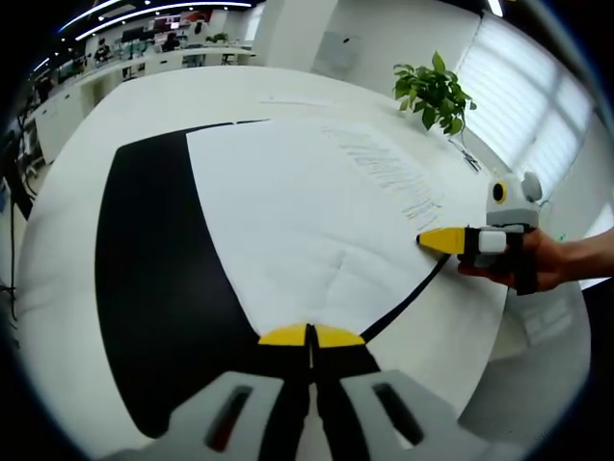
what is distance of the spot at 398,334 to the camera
approximately 137 millimeters

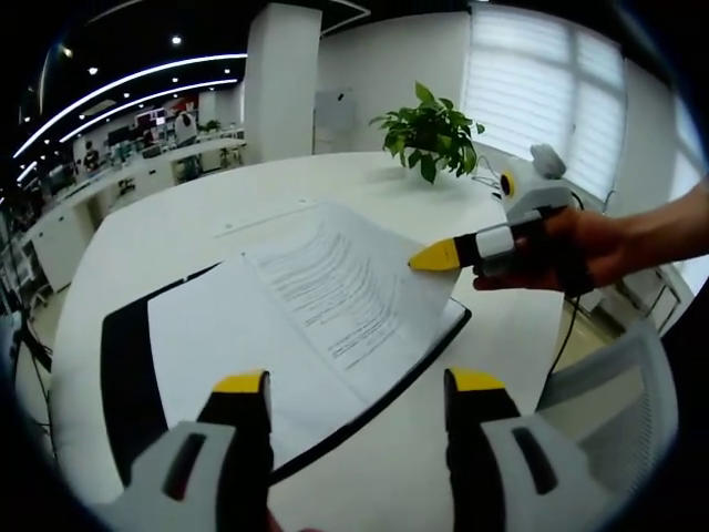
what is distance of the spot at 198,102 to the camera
approximately 4410 millimeters

